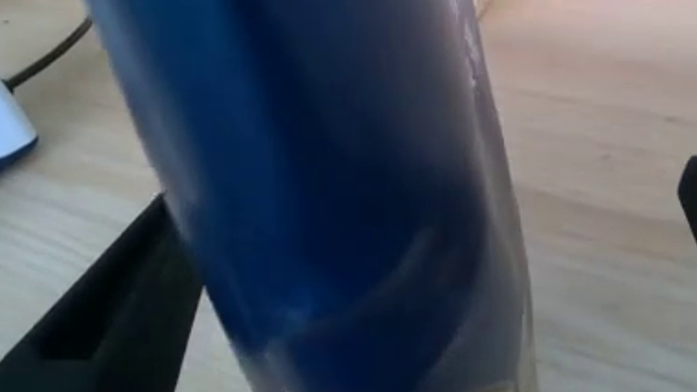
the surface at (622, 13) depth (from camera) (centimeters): 29.4
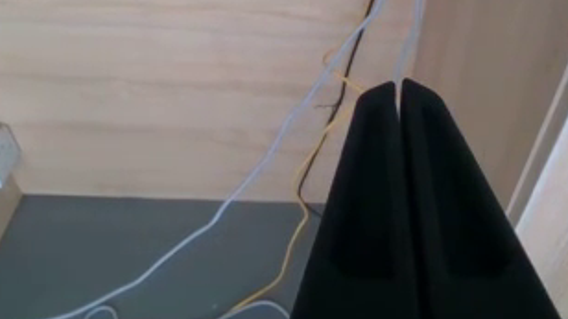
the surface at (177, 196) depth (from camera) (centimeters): 123.1
